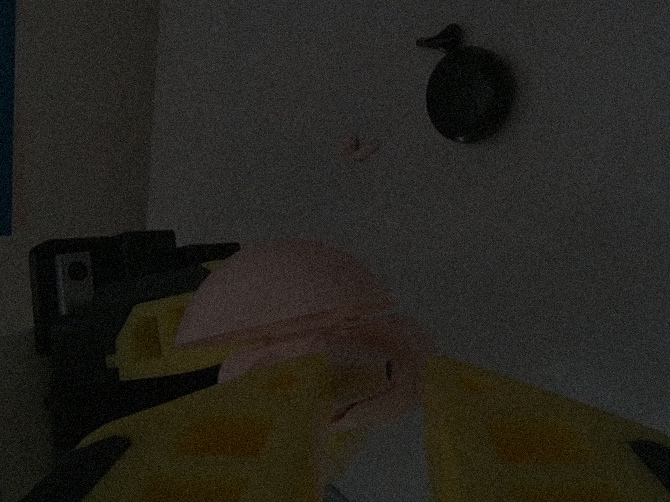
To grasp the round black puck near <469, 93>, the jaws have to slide right.
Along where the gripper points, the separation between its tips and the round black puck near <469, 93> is 8 inches.
